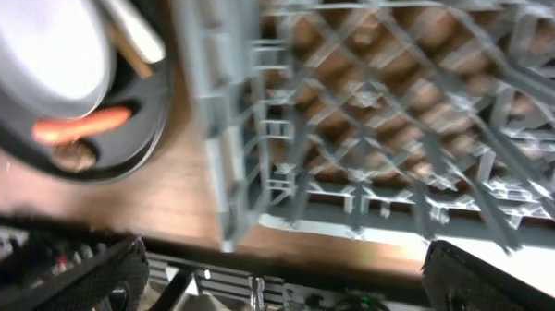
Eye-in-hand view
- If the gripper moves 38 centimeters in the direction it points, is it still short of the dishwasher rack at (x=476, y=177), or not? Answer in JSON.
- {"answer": false}
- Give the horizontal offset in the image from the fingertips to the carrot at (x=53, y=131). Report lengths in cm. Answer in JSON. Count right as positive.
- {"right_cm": -28.0}
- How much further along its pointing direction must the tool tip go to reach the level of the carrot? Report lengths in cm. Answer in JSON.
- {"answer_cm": 25.6}
